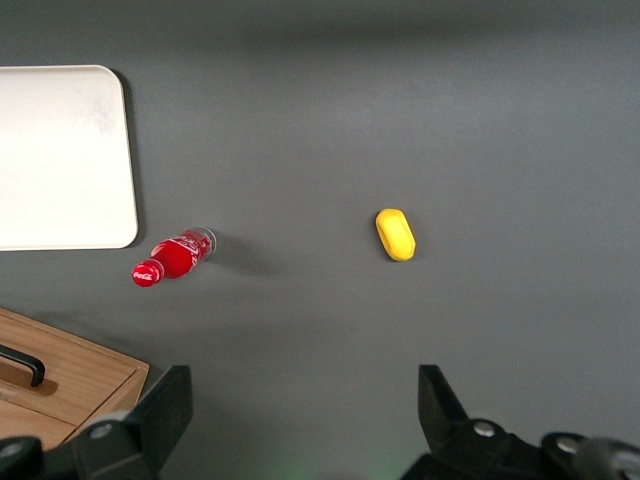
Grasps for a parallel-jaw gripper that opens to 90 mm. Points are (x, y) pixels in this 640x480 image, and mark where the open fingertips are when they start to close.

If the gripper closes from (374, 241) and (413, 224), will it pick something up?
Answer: Yes

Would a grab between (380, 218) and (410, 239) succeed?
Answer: No

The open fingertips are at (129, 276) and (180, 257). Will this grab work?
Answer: Yes

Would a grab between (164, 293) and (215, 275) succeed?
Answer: No

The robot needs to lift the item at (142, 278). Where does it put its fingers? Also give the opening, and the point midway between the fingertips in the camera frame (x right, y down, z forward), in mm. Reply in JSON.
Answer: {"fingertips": [[143, 250], [168, 286]], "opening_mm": 50, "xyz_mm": [-197, 33, 449]}

